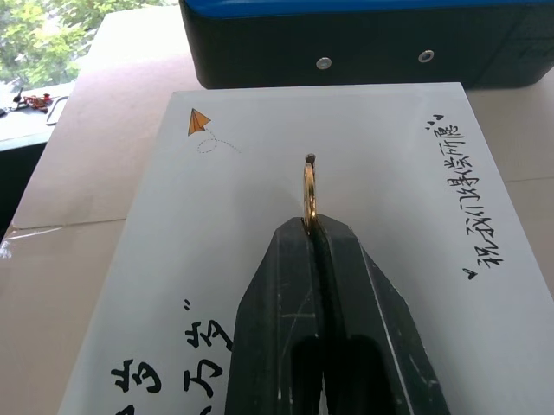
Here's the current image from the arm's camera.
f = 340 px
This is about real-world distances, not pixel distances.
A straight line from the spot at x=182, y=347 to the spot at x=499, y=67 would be 29.4 cm long.
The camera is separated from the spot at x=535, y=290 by 9.7 cm.
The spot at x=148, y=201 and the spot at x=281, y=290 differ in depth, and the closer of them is the spot at x=281, y=290.
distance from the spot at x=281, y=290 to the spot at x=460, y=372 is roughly 5.8 cm
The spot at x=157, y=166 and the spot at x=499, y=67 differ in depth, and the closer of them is the spot at x=157, y=166.
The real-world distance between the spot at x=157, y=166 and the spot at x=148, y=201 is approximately 1.8 cm.
